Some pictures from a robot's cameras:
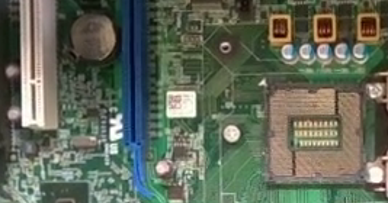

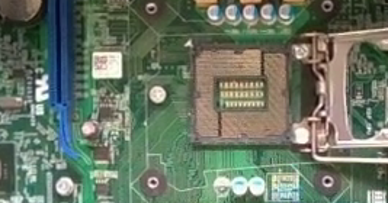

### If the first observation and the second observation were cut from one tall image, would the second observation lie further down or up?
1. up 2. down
2. down

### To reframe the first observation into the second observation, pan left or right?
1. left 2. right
2. right

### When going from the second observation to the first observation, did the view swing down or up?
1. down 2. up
2. up

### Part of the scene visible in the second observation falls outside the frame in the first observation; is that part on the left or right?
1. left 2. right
2. right

